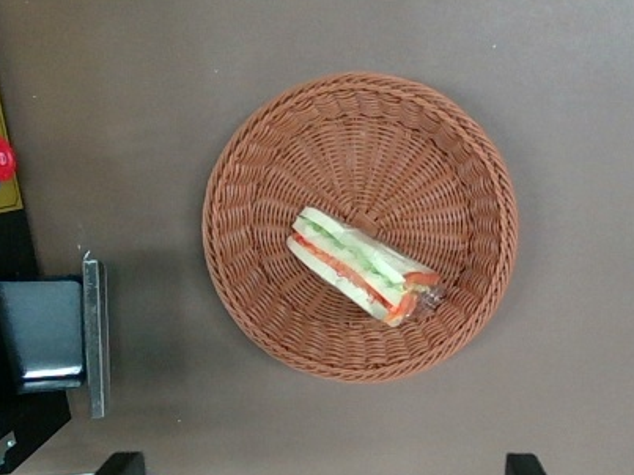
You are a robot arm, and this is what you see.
remaining TCP advance to the sandwich? Use a full sentence.
Only counting the approach direction, the sandwich is forward of the fingertip plane by 37.5 centimetres.

Along the line the hand is pointing, how far ahead of the fingertips does the basket at [260, 140] lie? Use a full sentence.
The approach depth from the fingertips to the basket at [260, 140] is about 42.6 centimetres.

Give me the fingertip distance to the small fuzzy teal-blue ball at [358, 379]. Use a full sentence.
No small fuzzy teal-blue ball in view, so I can't say.

